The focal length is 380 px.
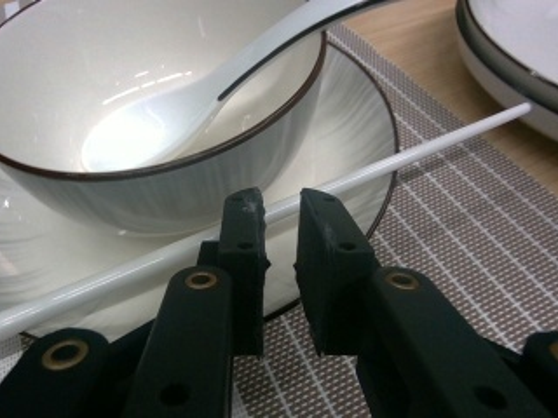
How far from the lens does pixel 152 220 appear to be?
10.5 cm

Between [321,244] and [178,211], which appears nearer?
[321,244]

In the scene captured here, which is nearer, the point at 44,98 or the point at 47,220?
the point at 44,98

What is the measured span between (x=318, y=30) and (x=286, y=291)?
3.04 inches

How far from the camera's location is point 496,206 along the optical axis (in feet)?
0.548

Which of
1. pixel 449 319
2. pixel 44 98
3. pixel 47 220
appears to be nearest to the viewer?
pixel 449 319

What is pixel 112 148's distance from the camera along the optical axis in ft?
0.486

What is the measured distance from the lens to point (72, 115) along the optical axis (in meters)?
0.145

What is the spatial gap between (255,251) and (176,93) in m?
0.102

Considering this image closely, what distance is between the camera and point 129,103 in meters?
0.159

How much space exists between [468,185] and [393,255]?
51 mm

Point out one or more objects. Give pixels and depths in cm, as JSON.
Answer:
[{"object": "dark-rimmed saucer", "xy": [349, 112], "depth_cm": 17.3}, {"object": "white bowl", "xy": [49, 79], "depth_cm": 13.7}, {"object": "white spoon", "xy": [163, 112], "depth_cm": 15.1}, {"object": "white chopstick", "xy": [414, 152], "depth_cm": 14.5}]

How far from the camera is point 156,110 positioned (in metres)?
0.154

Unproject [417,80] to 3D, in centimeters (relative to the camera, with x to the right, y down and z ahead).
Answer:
(7.6, -7.1, 21.7)

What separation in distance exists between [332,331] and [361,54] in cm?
19.7

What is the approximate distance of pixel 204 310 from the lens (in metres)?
0.061

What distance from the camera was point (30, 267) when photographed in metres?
0.136

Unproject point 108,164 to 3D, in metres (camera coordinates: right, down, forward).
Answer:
(-0.067, -0.018, 0.144)
